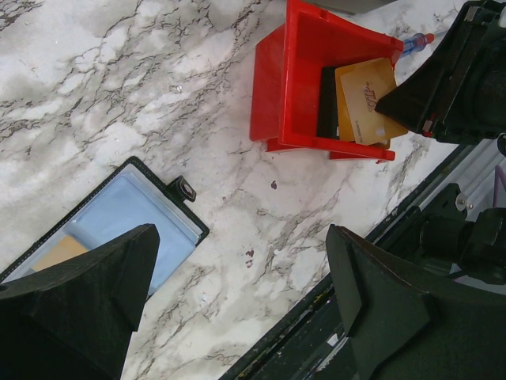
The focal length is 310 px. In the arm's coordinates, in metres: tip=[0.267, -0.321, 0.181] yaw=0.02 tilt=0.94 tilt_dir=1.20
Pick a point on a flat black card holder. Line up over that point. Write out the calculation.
Flat black card holder: at (138, 214)
Where the gripper would land: (169, 210)
Error right in the picture ≈ -0.027 m
Error up in the picture ≈ -0.002 m
Picture right, in the arm's axes = (cos(yaw), sin(yaw)) = (cos(0.02), sin(0.02)) = (1.000, 0.020)
Picture up, in the arm's axes = (-sin(yaw), cos(yaw)) = (-0.020, 1.000)
Move = error right × picture right + error up × picture up = -0.027 × (1.000, 0.020) + (-0.002) × (-0.020, 1.000) = (-0.027, -0.003) m
New position = tip + move = (0.267, -0.321) + (-0.027, -0.003) = (0.240, -0.324) m
Distance to move = √((-0.027)² + (-0.003)²) = 0.027 m
Already lined up (within 0.02 m)? 0.027 ≥ 0.02, so no
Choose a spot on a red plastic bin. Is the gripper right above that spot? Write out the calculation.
Red plastic bin: at (277, 87)
Where the gripper would land: (169, 210)
Error right in the picture ≈ 0.085 m
Error up in the picture ≈ 0.110 m
Picture right, in the arm's axes = (cos(yaw), sin(yaw)) = (cos(0.02), sin(0.02)) = (1.000, 0.020)
Picture up, in the arm's axes = (-sin(yaw), cos(yaw)) = (-0.020, 1.000)
Move = error right × picture right + error up × picture up = 0.085 × (1.000, 0.020) + 0.110 × (-0.020, 1.000) = (0.083, 0.112) m
New position = tip + move = (0.267, -0.321) + (0.083, 0.112) = (0.350, -0.209) m
Distance to move = √(0.083² + 0.112²) = 0.139 m
Lined up (within 0.02 m)? 0.139 ≥ 0.02, so no
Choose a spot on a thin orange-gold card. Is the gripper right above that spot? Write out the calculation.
Thin orange-gold card: at (59, 252)
Where the gripper would land: (169, 210)
Error right in the picture ≈ -0.089 m
Error up in the picture ≈ -0.031 m
Picture right, in the arm's axes = (cos(yaw), sin(yaw)) = (cos(0.02), sin(0.02)) = (1.000, 0.020)
Picture up, in the arm's axes = (-sin(yaw), cos(yaw)) = (-0.020, 1.000)
Move = error right × picture right + error up × picture up = -0.089 × (1.000, 0.020) + (-0.031) × (-0.020, 1.000) = (-0.088, -0.033) m
New position = tip + move = (0.267, -0.321) + (-0.088, -0.033) = (0.179, -0.354) m
Distance to move = √((-0.088)² + (-0.033)²) = 0.094 m
Lined up (within 0.02 m)? 0.094 ≥ 0.02, so no
